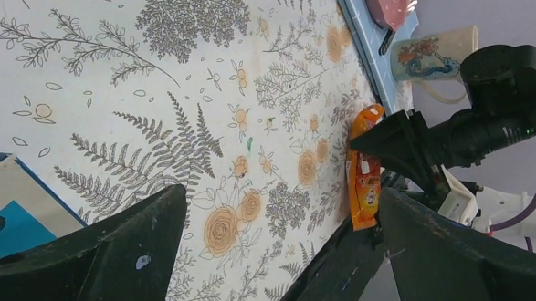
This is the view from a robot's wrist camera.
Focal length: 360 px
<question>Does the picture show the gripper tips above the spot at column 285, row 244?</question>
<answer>Yes.</answer>
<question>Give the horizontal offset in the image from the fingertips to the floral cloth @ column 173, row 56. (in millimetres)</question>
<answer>Close to 78 millimetres to the left.</answer>
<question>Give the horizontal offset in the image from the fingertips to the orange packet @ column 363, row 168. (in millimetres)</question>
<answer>Close to 109 millimetres to the right.</answer>
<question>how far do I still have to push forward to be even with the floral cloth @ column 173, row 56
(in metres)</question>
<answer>Around 0.131 metres forward.</answer>
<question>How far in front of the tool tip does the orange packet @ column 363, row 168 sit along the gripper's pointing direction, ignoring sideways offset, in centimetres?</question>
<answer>That'd be 21.8 centimetres.</answer>
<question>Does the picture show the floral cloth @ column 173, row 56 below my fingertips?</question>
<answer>No.</answer>
